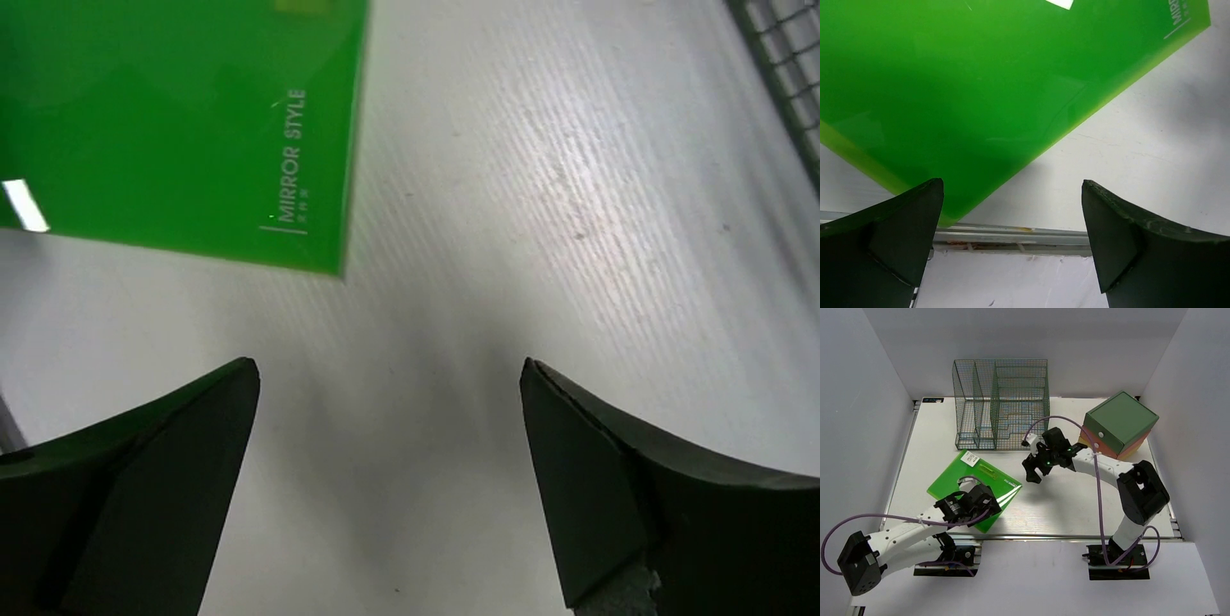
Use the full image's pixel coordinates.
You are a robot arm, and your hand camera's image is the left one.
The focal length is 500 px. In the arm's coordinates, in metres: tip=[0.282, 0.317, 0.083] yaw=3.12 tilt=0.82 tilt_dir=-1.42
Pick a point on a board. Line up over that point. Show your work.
Board: pixel (167, 115)
Going straight down, the gripper lands at: (423, 341)
Gap right in the image ≈ -0.111 m
Gap up in the image ≈ 0.096 m
Image right, in the arm's axes = (cos(yaw), sin(yaw)) = (cos(3.12), sin(3.12)) = (-1.000, 0.022)
Image up, in the arm's axes = (-sin(yaw), cos(yaw)) = (-0.022, -1.000)
Move = gap right × image right + gap up × image up = -0.111 × (-1.000, 0.022) + 0.096 × (-0.022, -1.000) = (0.109, -0.098) m
New position = tip + move = (0.282, 0.317) + (0.109, -0.098) = (0.391, 0.219) m
Length of the move = √(0.109² + (-0.098)²) = 0.147 m
Lined up already (within 0.02 m)? 0.147 ≥ 0.02, so no
